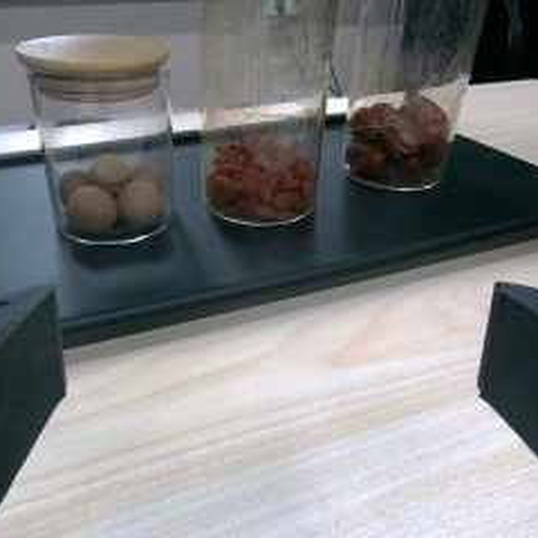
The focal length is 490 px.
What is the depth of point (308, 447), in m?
0.15
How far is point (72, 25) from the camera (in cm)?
142.2
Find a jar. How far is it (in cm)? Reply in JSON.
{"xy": [95, 72], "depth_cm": 19.5}
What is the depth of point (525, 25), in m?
1.31
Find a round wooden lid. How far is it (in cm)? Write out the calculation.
Position in the image: (66, 57)
Endpoints: (16, 57), (167, 57)
Size in pixels = 167 - 16 = 151 px
True size ~ 6.1 cm
Depth = focal length * true size / size in pixels = 490 * 6.1 / 151 = 19.8 cm
